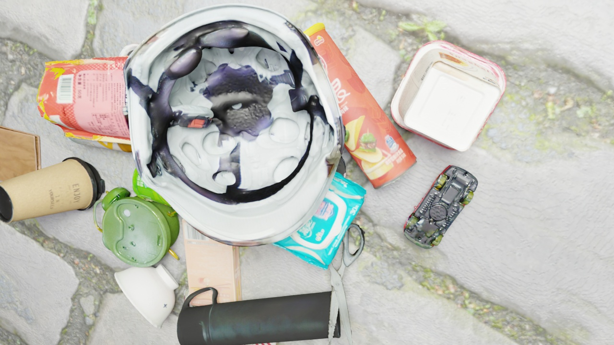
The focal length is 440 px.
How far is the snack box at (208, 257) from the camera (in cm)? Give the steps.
Edge pixels: (183, 220), (192, 305)
Physical span parallel to the image plane: about 14.0 cm
Span in pixels = sqrt((192 - 183)^2 + (305 - 220)^2) = 85 px
Depth = focal length * physical span / span in pixels = 440 * 14.0 / 85 = 72.5 cm
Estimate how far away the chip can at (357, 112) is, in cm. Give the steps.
Edge pixels: (304, 30), (403, 173)
Physical span parallel to the image plane: about 22.5 cm
Span in pixels = sqrt((403 - 304)^2 + (173 - 30)^2) = 174 px
Depth = focal length * physical span / span in pixels = 440 * 22.5 / 174 = 56.9 cm
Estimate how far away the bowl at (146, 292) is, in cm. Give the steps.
Edge pixels: (114, 272), (160, 327)
Physical span parallel to the image plane: about 11.8 cm
Span in pixels = sqrt((160 - 114)^2 + (327 - 272)^2) = 72 px
Depth = focal length * physical span / span in pixels = 440 * 11.8 / 72 = 72.1 cm
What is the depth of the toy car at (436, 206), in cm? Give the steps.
Edge pixels: (467, 171), (414, 243)
Physical span parallel to the image plane: about 11.9 cm
Span in pixels = sqrt((467 - 414)^2 + (243 - 171)^2) = 89 px
Depth = focal length * physical span / span in pixels = 440 * 11.9 / 89 = 58.8 cm
